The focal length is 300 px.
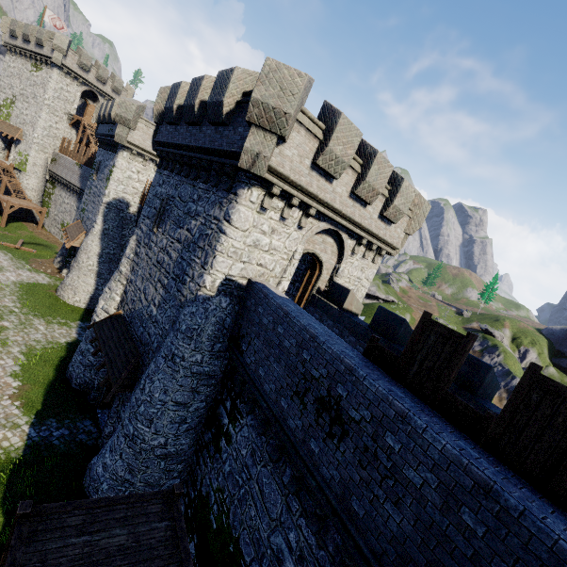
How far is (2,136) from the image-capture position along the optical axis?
136 feet

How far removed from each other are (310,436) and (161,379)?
251 inches

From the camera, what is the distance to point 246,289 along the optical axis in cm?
1164

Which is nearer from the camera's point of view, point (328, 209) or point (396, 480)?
point (396, 480)

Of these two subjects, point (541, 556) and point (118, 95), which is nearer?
point (541, 556)

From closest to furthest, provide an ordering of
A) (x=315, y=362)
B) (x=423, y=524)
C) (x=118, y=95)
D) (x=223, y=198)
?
(x=423, y=524) < (x=315, y=362) < (x=223, y=198) < (x=118, y=95)

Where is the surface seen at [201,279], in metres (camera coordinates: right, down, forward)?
(-3.02, -0.15, 11.14)

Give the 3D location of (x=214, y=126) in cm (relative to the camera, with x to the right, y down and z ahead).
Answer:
(-267, -606, 1179)

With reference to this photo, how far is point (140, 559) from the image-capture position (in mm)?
7688

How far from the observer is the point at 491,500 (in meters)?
4.13

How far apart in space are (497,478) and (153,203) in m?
17.3

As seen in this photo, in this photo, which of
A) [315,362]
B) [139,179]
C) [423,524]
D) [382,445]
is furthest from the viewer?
[139,179]

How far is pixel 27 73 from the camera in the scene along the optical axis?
39.5 meters

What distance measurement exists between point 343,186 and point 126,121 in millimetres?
20113

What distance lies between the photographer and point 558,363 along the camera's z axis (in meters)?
58.8

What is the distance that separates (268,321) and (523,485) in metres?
6.96

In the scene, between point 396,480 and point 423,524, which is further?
point 396,480

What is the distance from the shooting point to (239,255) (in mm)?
11076

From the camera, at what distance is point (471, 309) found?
7591 cm

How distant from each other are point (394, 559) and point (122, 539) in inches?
282

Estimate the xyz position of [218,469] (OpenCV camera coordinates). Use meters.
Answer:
(-2.35, 6.71, 10.80)

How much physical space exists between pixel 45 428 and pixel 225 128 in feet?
50.7

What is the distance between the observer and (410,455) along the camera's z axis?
203 inches
